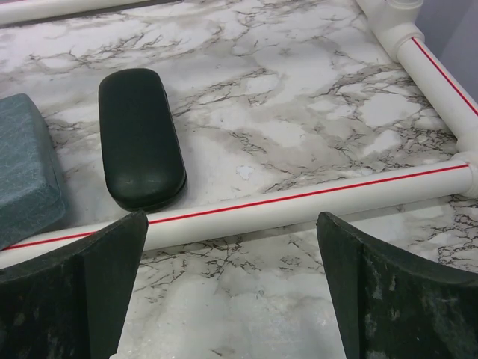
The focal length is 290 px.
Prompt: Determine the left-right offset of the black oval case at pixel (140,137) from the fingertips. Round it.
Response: 3 inches left.

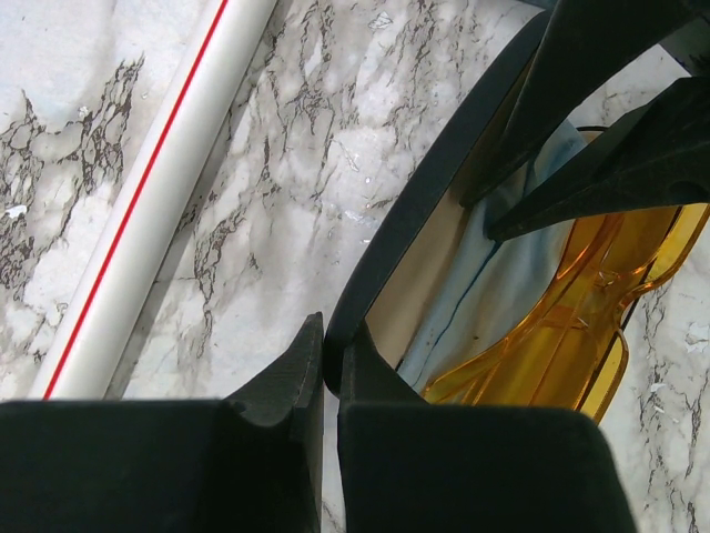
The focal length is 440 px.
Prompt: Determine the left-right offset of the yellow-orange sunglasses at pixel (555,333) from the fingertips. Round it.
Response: 3 inches right.

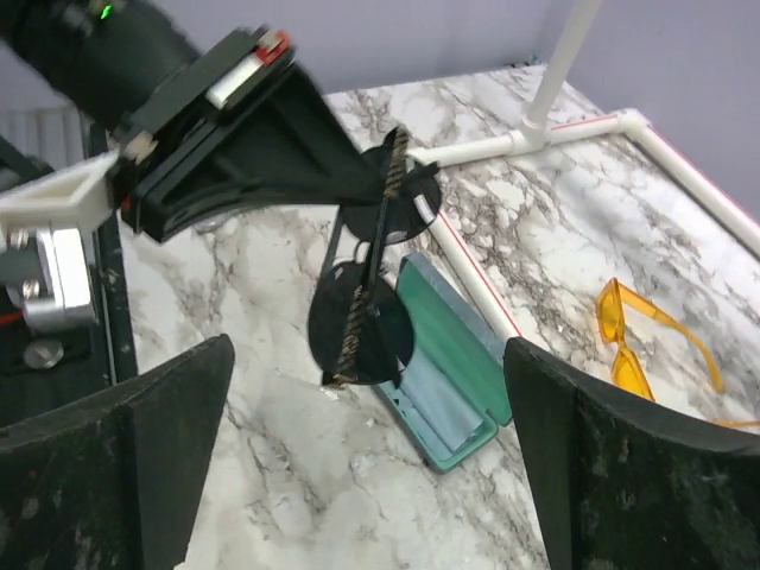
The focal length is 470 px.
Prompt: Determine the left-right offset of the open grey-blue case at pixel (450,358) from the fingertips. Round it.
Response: 3 inches right.

